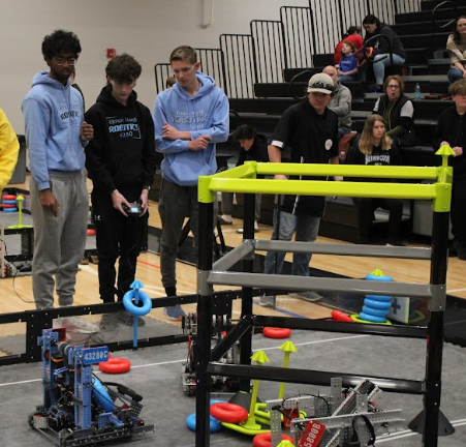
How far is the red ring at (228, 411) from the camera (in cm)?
370.7
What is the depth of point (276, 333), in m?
5.090
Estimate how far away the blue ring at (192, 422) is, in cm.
371.7
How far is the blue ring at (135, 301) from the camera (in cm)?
475.0
